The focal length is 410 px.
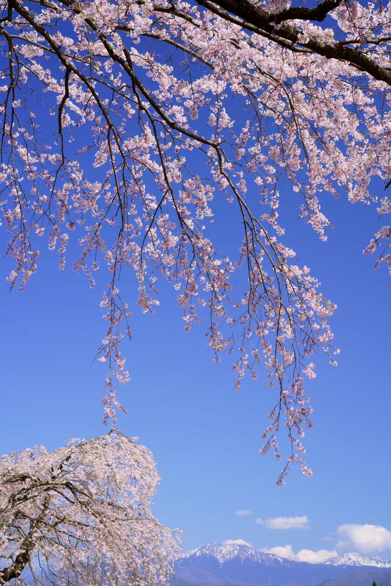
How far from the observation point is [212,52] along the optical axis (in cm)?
427

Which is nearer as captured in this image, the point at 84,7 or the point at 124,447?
the point at 84,7

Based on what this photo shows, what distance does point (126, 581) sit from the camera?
775cm

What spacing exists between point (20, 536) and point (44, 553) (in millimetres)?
580

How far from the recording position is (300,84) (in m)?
4.45

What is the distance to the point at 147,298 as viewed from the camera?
16.4ft

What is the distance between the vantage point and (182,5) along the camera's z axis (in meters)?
4.23

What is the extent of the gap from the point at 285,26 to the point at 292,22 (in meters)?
0.42

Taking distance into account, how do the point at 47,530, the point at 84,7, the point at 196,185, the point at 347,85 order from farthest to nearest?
the point at 47,530
the point at 196,185
the point at 347,85
the point at 84,7

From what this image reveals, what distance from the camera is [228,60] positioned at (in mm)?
4320

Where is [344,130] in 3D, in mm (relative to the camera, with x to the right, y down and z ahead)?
(1847, -2017, 5152)

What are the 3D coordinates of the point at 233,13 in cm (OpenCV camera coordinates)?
(26, -192, 284)

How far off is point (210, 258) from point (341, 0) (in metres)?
2.84

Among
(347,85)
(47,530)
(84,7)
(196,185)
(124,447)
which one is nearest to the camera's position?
(84,7)

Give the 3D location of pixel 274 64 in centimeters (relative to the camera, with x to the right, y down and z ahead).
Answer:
(77, -223, 405)

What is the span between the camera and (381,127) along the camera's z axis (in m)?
4.98

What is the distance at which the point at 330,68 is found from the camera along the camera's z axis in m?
3.95

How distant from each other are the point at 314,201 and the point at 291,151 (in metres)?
0.68

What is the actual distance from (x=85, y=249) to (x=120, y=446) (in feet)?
18.5

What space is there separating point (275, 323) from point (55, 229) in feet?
11.2

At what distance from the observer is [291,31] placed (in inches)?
117

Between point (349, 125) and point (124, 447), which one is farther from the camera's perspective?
point (124, 447)

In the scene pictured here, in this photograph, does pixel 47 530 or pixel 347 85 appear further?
pixel 47 530
